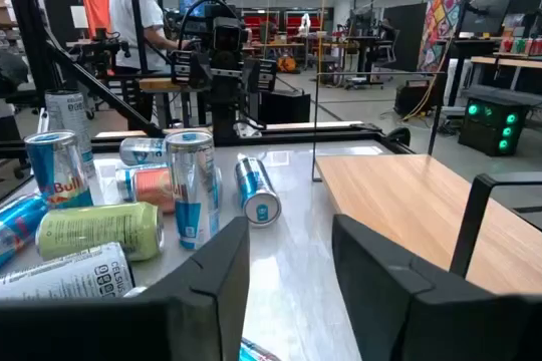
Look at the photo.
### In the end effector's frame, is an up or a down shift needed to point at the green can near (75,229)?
Down

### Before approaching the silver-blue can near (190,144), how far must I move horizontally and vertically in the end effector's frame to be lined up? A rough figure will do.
Left: 8 cm and down: 3 cm

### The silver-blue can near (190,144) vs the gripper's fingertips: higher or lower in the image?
Higher

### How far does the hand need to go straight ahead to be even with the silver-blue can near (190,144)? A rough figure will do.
22 cm

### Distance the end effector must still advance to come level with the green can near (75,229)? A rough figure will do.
20 cm

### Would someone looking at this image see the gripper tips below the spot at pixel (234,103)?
Yep

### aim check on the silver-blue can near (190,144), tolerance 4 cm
Nope

